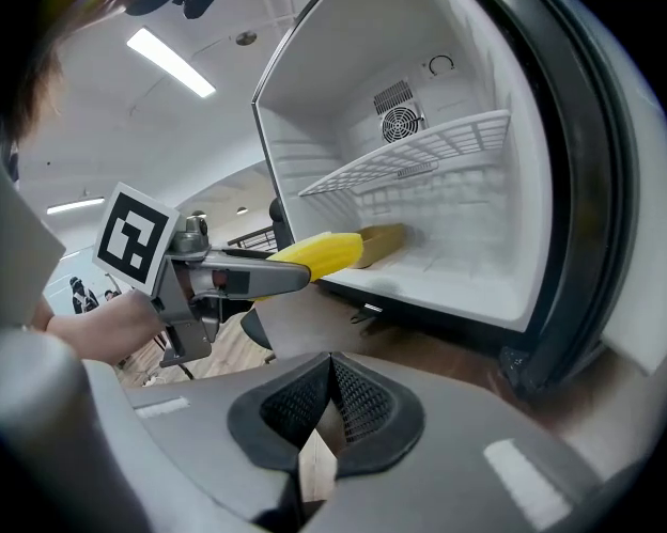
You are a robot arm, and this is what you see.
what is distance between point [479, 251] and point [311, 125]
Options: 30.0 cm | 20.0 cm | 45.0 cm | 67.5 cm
45.0 cm

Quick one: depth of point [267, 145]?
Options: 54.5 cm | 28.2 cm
28.2 cm

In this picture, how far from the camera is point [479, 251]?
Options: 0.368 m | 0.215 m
0.215 m

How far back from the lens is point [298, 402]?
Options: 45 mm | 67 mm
67 mm

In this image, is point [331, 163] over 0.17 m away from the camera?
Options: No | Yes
Yes

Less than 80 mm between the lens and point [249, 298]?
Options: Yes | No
No

